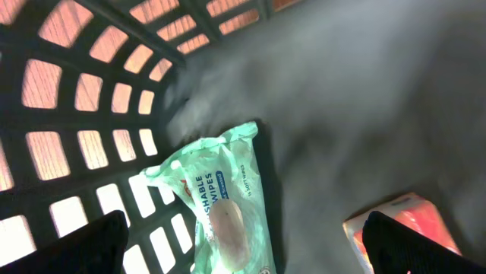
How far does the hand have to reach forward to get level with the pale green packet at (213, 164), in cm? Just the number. 6.4
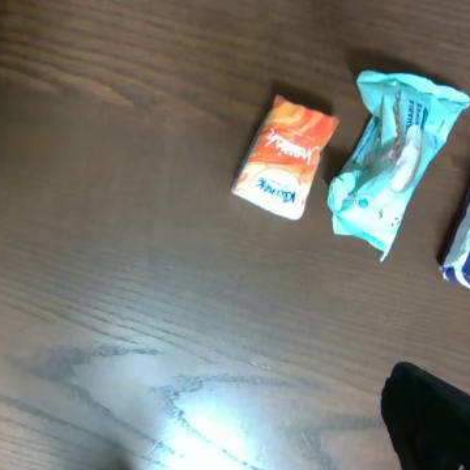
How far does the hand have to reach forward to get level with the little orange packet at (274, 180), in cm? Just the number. 20.3
